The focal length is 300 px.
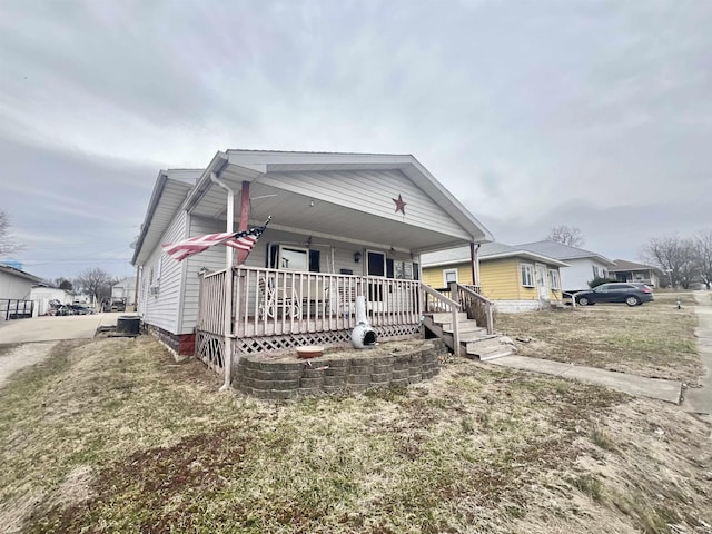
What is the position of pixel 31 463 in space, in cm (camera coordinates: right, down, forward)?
(-285, 172, 266)

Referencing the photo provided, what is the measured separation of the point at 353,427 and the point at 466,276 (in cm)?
1697

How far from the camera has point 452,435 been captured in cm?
310

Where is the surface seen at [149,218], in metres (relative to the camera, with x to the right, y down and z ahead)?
(-6.38, -1.50, 9.38)

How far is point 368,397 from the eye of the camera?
161 inches

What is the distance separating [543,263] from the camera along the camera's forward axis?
67.6 ft

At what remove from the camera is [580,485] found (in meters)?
2.32

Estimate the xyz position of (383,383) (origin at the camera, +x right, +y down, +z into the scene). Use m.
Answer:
(0.40, 1.72, 4.49)

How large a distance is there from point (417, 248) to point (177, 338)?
29.3ft

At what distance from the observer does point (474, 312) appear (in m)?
8.22

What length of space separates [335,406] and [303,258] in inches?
232

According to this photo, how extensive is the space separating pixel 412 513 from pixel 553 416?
2.48 metres

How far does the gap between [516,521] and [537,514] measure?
7.1 inches

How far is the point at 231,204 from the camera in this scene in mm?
5414

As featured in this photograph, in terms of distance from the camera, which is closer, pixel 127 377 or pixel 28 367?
pixel 127 377

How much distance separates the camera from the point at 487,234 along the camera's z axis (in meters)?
10.7

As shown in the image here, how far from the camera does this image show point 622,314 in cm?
1405

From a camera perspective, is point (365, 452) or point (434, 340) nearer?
point (365, 452)

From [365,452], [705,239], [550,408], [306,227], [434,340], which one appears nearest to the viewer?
[365,452]

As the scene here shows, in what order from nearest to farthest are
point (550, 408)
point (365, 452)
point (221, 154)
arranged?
point (365, 452)
point (550, 408)
point (221, 154)

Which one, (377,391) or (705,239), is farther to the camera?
(705,239)

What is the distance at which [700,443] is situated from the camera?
9.95 ft

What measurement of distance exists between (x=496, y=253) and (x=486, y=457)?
16.8 meters
